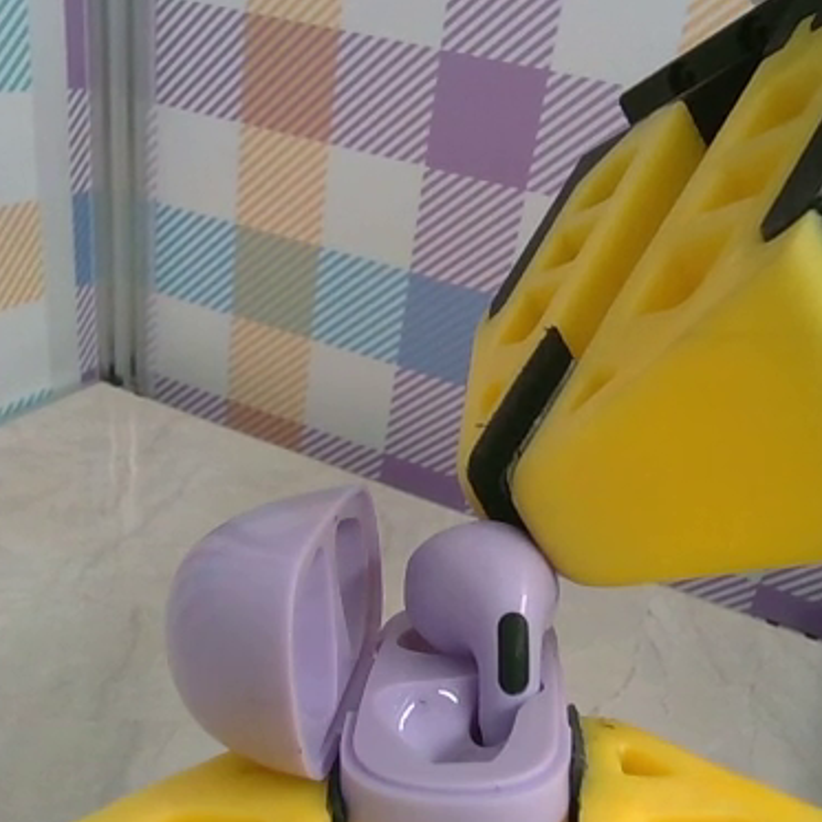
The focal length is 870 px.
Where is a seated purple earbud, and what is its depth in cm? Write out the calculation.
Pixel: (481, 589)
Endpoints: (442, 533), (539, 689)
Size in pixels = √((539 − 442)² + (689 − 533)²) = 184 px
Real size ≈ 1.8 cm
Distance = focal length × real size / size in pixels = 870 × 1.8 / 184 = 8.5 cm
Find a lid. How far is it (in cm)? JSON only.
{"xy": [276, 593], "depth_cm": 6.8}
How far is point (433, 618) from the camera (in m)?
0.087
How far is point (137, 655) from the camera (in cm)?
51.4
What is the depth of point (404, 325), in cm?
76.0
